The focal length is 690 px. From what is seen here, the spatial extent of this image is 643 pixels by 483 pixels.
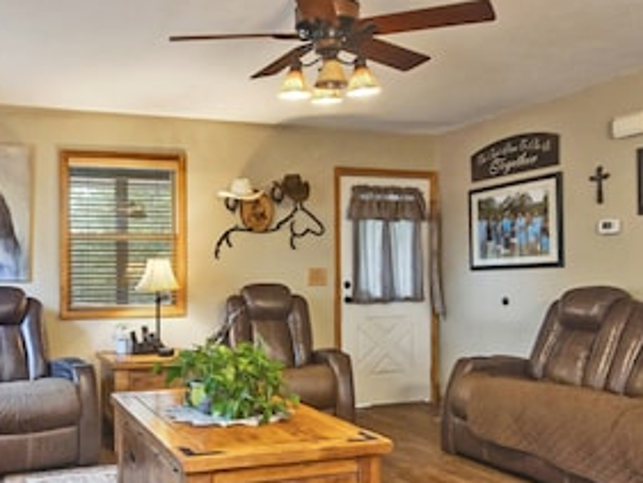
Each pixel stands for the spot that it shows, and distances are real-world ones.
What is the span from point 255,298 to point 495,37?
239 centimetres

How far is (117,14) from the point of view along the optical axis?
10.5ft

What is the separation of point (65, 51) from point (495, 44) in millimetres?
2336

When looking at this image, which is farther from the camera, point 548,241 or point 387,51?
point 548,241

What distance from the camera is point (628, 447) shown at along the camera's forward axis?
3.33 meters

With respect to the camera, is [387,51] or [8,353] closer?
[387,51]

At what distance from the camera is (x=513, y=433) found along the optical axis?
396 cm

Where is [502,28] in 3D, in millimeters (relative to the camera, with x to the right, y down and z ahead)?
(880, -1063, 3698)

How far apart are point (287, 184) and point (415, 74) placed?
1.61 metres

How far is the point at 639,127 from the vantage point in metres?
4.56

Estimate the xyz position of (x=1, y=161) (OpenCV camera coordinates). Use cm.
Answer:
(-233, -58, 474)

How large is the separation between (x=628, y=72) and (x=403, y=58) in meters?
2.20

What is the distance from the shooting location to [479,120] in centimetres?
590

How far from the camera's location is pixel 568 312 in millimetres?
4489

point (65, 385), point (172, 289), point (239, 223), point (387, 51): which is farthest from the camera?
point (239, 223)

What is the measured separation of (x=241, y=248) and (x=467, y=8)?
10.9ft

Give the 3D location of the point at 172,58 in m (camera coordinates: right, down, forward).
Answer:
(-0.86, -1.03, 3.87)

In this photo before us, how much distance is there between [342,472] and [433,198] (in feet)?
13.7

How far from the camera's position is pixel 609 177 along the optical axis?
15.8ft

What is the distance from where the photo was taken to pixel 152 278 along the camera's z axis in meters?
4.67

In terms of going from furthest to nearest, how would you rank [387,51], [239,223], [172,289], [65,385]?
1. [239,223]
2. [172,289]
3. [65,385]
4. [387,51]

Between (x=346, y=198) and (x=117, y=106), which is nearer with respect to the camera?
(x=117, y=106)

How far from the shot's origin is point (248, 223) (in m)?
5.56
